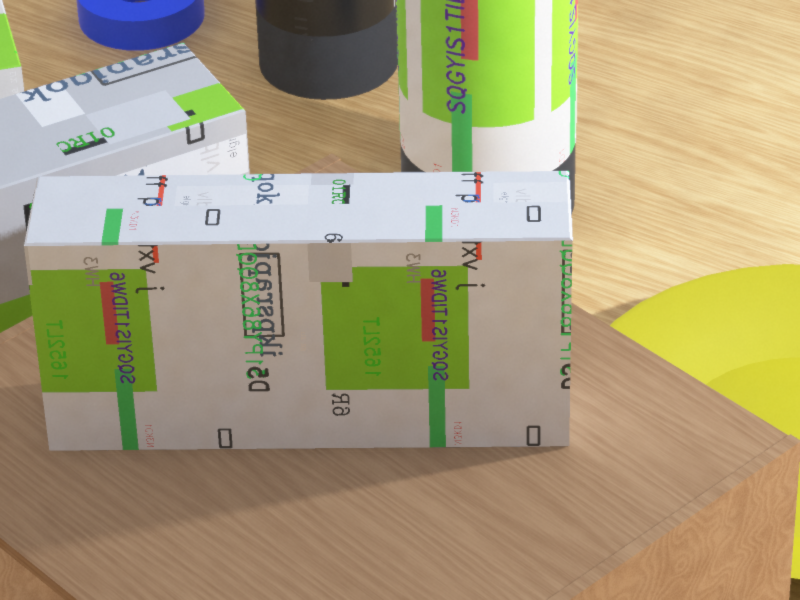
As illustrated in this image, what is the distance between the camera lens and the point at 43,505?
1047 mm

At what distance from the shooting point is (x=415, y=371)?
104.5 cm

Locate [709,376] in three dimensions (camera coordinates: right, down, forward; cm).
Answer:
(14.5, 3.6, 140.5)

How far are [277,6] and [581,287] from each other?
0.24 meters

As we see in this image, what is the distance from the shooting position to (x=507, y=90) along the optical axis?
4.709 feet

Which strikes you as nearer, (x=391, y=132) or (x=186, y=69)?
(x=186, y=69)

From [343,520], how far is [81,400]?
10.2cm

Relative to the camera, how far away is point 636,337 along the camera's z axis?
1407mm

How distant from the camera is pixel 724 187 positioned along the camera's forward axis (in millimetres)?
1532

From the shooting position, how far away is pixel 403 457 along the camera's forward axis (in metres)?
1.06

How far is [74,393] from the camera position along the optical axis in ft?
3.46

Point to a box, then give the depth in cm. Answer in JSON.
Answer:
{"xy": [303, 310], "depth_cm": 102.9}

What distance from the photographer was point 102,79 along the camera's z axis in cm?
127.0

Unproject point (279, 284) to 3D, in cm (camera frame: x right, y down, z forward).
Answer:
(-4.1, -0.5, 102.2)

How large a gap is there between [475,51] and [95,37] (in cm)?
30.8

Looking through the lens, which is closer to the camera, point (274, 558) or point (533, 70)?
point (274, 558)

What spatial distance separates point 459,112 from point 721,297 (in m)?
0.15

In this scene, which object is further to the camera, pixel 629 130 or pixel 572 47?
pixel 629 130
